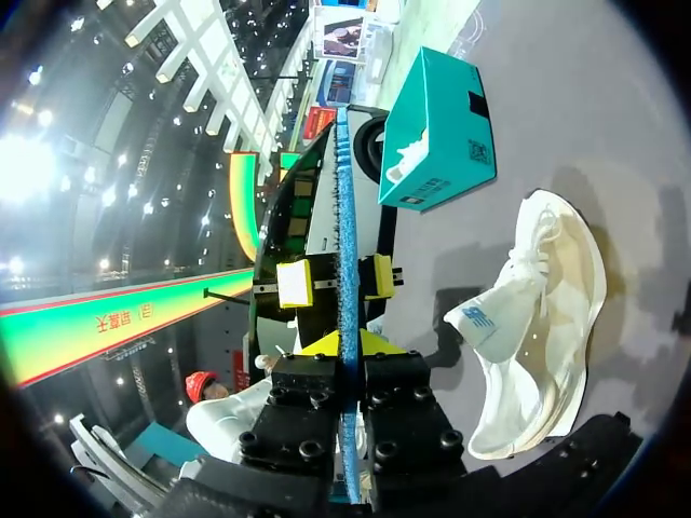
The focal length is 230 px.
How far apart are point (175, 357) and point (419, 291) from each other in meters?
7.014

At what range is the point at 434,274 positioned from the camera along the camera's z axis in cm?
54.5

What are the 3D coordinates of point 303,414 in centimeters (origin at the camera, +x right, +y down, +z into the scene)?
(-1.5, 5.4, 5.9)

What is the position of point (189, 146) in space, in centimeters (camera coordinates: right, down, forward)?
(-441.8, -280.4, 467.0)

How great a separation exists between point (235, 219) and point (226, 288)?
202.6 cm

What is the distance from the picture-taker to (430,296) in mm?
549

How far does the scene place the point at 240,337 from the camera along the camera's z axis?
564.1 cm

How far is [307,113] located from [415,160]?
23.283ft

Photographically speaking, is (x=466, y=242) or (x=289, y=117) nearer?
(x=466, y=242)

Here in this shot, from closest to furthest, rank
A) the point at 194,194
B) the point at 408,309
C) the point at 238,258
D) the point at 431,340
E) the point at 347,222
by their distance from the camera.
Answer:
the point at 347,222
the point at 431,340
the point at 408,309
the point at 194,194
the point at 238,258

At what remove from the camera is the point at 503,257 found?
11.85 inches

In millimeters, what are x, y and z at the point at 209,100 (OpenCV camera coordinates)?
(-4219, -4427, 4833)

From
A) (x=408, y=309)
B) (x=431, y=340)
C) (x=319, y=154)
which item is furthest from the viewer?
(x=319, y=154)

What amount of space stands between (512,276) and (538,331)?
59 millimetres

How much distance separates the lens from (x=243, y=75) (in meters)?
5.374

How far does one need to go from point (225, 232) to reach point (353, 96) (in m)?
5.400

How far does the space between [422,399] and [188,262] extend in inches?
267.71

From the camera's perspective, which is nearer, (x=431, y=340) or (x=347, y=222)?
(x=347, y=222)

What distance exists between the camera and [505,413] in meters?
0.130

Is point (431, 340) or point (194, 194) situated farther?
point (194, 194)

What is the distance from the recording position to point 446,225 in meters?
0.513

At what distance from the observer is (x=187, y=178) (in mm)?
4837

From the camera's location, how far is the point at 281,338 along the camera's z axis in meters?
2.504
